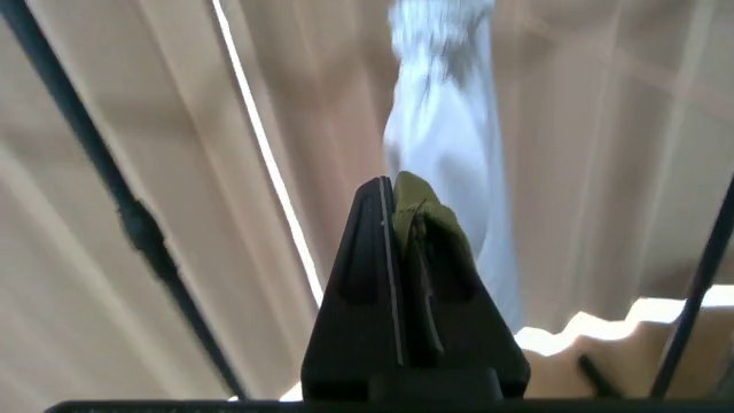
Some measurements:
### Tell me how much more distant the surface at <716, 355> is than the surface at <643, 125>. Reply in plain English.
7.9 inches, approximately.

### Give me the range from the camera to the surface at <690, 372>. Reply in plain English.
33.7 inches from the camera.

### From the surface at <716, 355>, how far is the surface at <587, 333>? Reply in plain English.
Roughly 10.3 inches.

### The surface at <602, 367> vs the surface at <377, 94>: is the first one nearer the camera? True or false?
false

### Give me the direct distance from the surface at <377, 94> to the surface at <599, 339>. Reply in plain English.
Straight line: 33.8 inches.

### Guess how far the surface at <599, 339> is from the lens. Reply in plain English.
Depth: 37.0 inches.

### depth of the surface at <587, 333>
Reply in plain English.
The depth is 36.7 inches.

